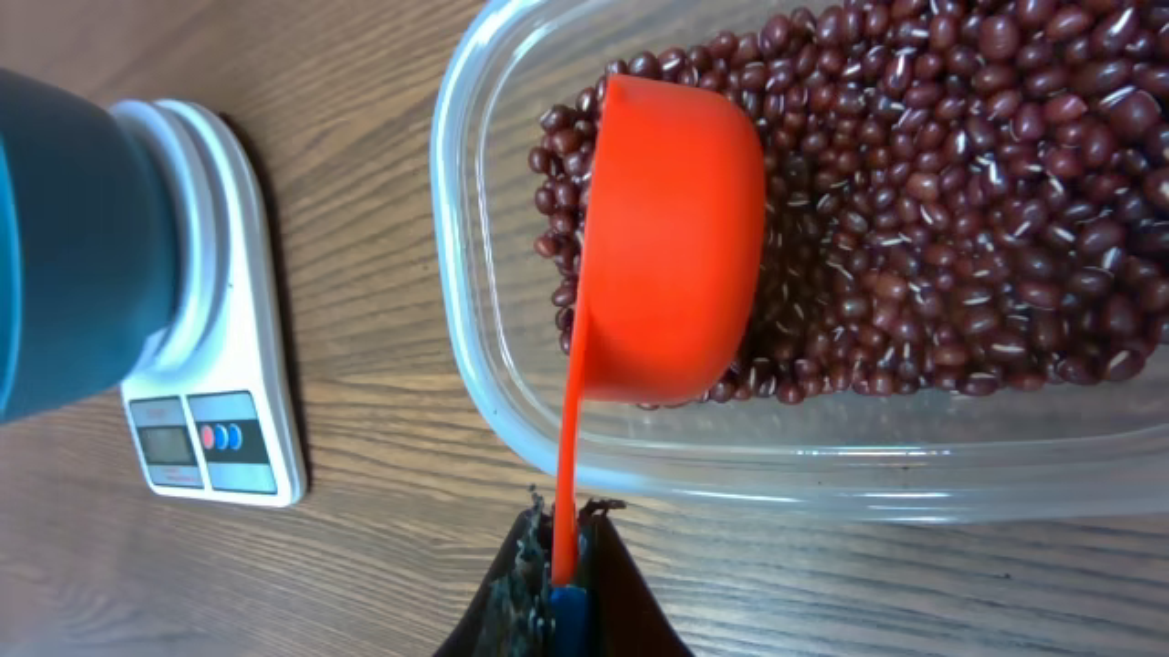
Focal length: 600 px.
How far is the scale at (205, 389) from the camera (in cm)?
31.6
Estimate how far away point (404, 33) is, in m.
0.250
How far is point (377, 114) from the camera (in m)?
0.262
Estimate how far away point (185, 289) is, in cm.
28.1
